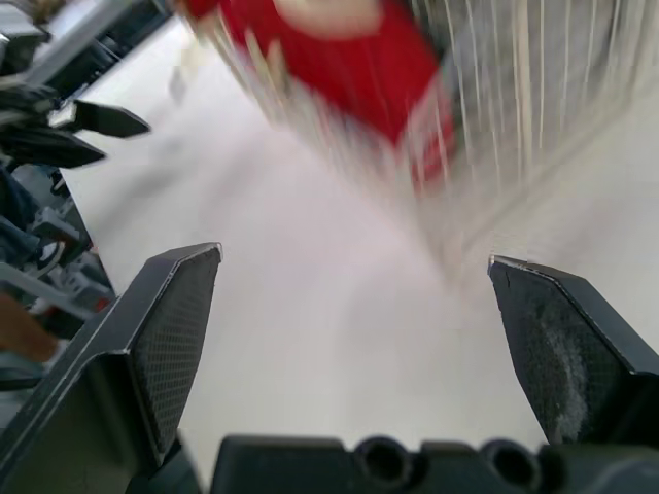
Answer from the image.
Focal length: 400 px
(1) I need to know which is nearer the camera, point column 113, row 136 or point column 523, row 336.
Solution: Point column 523, row 336.
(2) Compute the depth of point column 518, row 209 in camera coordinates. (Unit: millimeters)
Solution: ~206 millimeters.
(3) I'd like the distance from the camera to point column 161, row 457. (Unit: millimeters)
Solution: ~68 millimeters.
